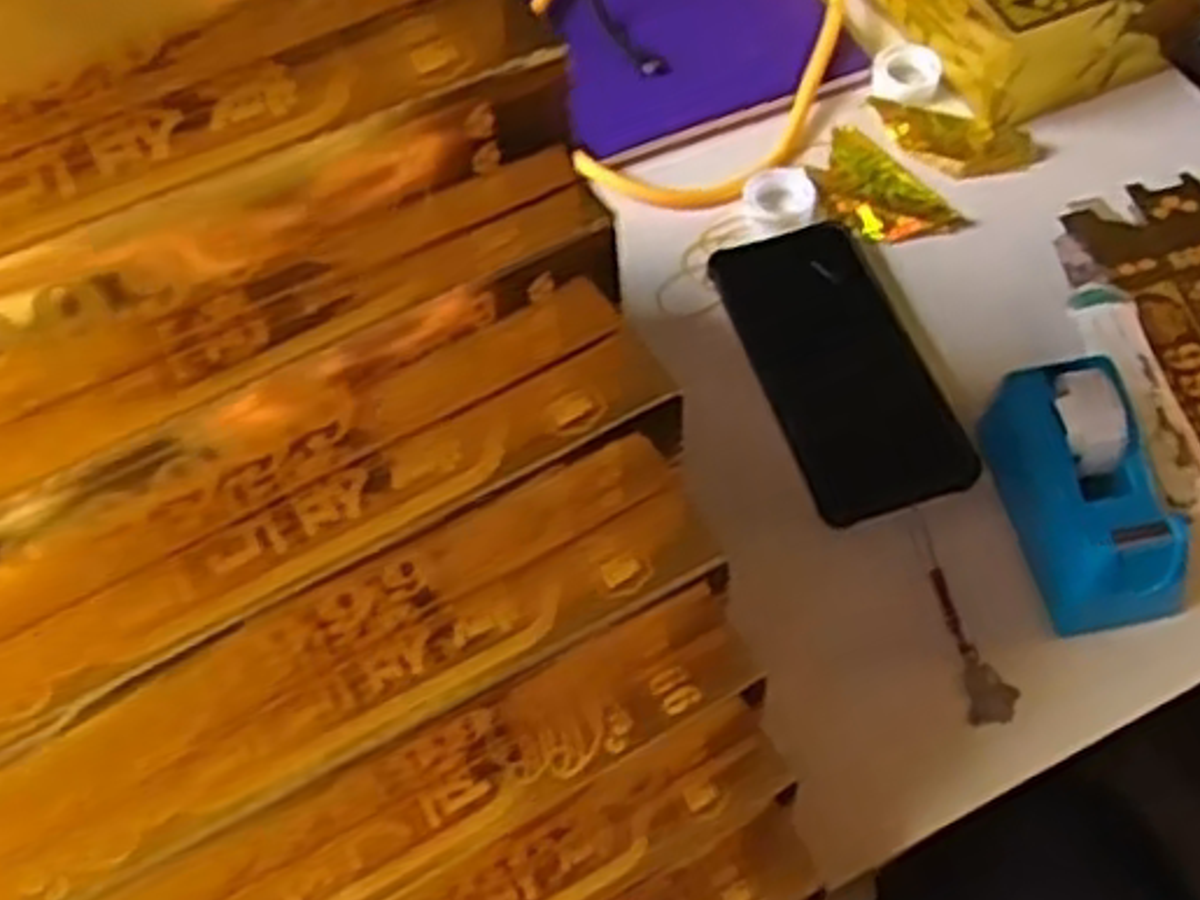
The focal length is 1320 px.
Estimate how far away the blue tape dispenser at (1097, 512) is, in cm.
55.5
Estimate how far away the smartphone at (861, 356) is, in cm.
62.3
